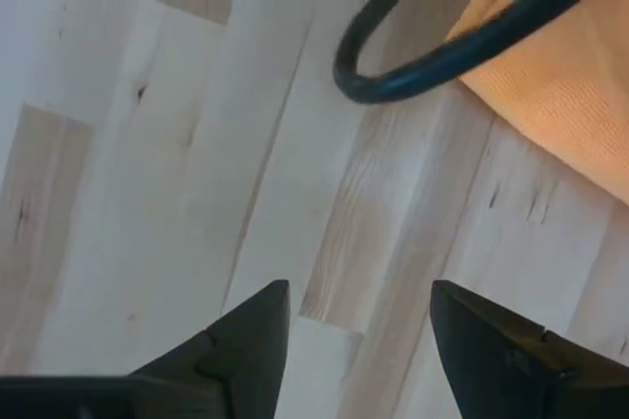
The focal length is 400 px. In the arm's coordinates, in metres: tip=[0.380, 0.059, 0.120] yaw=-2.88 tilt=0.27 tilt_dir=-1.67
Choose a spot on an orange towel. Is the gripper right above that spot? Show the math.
Orange towel: at (603, 86)
Going straight down, the gripper lands at: (319, 233)
Gap right in the image ≈ 0.159 m
Gap up in the image ≈ 0.085 m
Image right, in the arm's axes = (cos(yaw), sin(yaw)) = (cos(-2.88), sin(-2.88)) = (-0.966, -0.259)
Image up, in the arm's axes = (-sin(yaw), cos(yaw)) = (0.259, -0.966)
Move = gap right × image right + gap up × image up = 0.159 × (-0.966, -0.259) + 0.085 × (0.259, -0.966) = (-0.132, -0.123) m
New position = tip + move = (0.380, 0.059) + (-0.132, -0.123) = (0.248, -0.064) m
Distance to move = √((-0.132)² + (-0.123)²) = 0.180 m
Lined up (within 0.02 m)? 0.180 ≥ 0.02, so no
